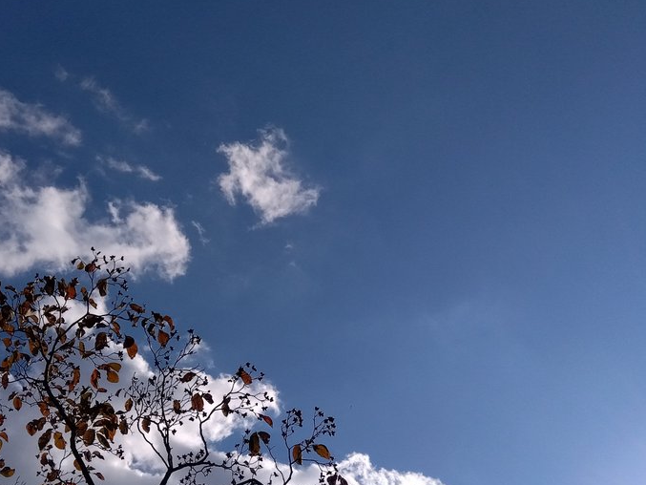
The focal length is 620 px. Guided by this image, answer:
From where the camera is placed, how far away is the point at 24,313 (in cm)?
777

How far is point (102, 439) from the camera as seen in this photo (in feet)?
25.4

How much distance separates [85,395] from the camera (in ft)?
26.0

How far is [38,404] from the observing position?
794 centimetres

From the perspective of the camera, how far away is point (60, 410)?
25.3 ft
